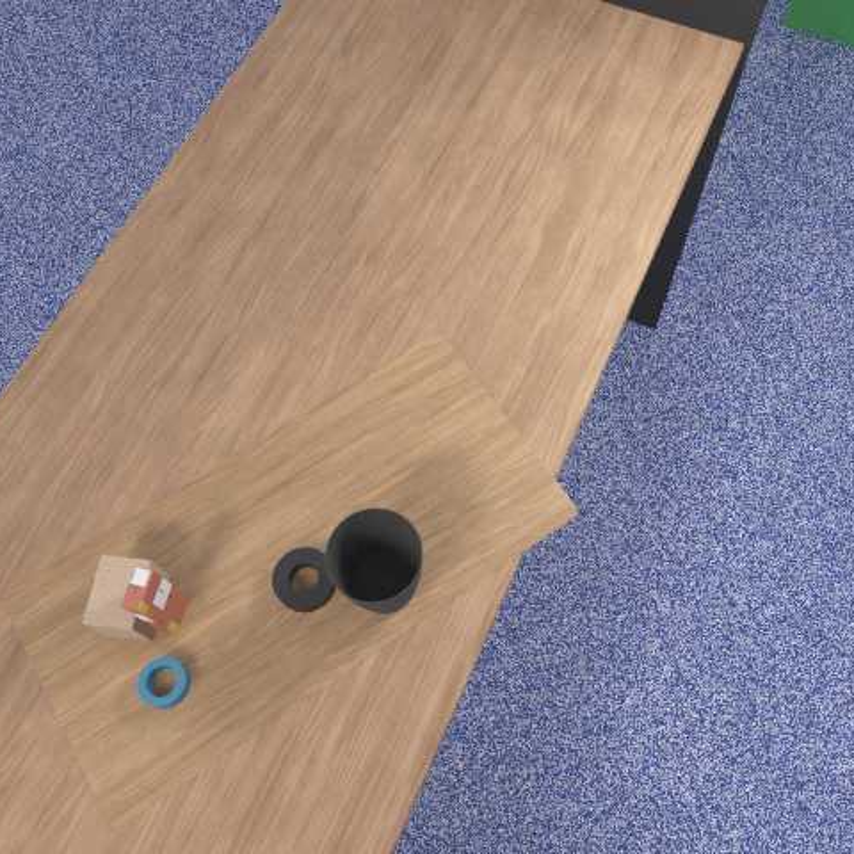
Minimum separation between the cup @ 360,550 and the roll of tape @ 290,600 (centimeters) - 1.5 cm
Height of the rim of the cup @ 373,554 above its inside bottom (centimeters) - 10.7 cm
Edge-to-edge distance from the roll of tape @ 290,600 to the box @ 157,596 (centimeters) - 9.4 cm
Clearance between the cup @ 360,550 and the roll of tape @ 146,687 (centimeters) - 18.7 cm
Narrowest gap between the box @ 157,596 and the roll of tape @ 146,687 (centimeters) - 2.6 cm
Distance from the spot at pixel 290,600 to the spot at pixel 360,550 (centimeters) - 9.1 cm
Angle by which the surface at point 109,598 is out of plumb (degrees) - 90 deg
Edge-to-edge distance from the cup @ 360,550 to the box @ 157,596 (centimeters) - 16.7 cm
